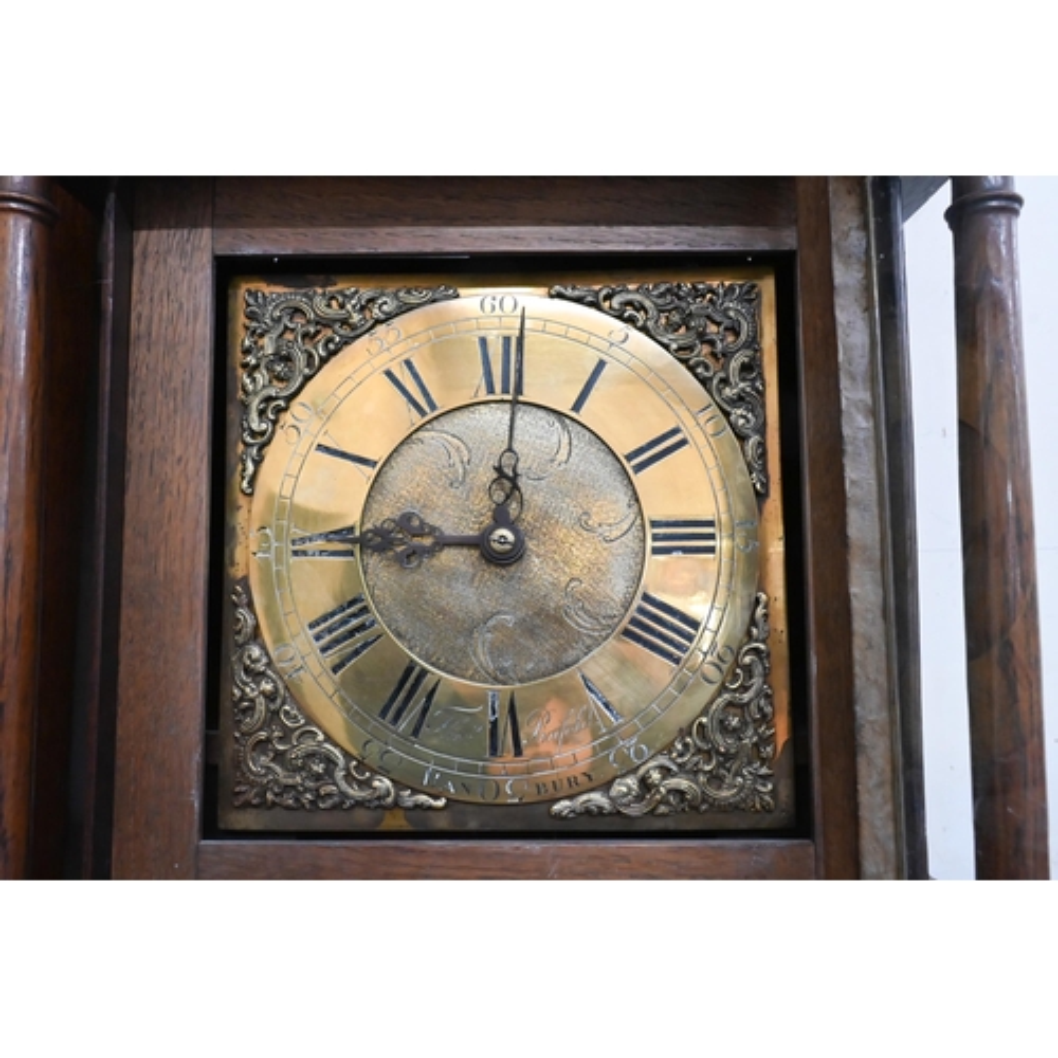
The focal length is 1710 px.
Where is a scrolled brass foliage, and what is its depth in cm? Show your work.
Position in the image: (293, 741)
Endpoints: (231, 593), (348, 807)
Size in the image = √((348 - 231)² + (807 - 593)²) = 244 px
Physical size ≈ 12.7 cm
Distance from the camera = focal length × physical size / size in the image = 1710 × 12.7 / 244 = 89.0 cm
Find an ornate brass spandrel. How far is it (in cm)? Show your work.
Position in the image: (705, 752)
Endpoints: (557, 817), (771, 690)
Size in the image = √((771 - 557)² + (817 - 690)²) = 249 px
Physical size ≈ 12.9 cm
Distance from the camera = focal length × physical size / size in the image = 1710 × 12.9 / 249 = 88.6 cm
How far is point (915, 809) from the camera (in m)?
0.84
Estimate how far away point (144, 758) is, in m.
0.88
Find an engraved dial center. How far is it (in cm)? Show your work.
Position in the image: (525, 561)
Endpoints: (487, 684), (530, 405)
Size in the image = √((530 - 487)² + (684 - 405)²) = 282 px
Physical size ≈ 14.8 cm
Distance from the camera = focal length × physical size / size in the image = 1710 × 14.8 / 282 = 89.7 cm
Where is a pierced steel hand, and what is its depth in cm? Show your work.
Position in the image: (413, 540)
Endpoints: (290, 542), (523, 538)
Size in the image = √((523 - 290)² + (542 - 538)²) = 233 px
Physical size ≈ 12.3 cm
Distance from the camera = focal length × physical size / size in the image = 1710 × 12.3 / 233 = 90.3 cm
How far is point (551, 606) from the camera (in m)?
0.90
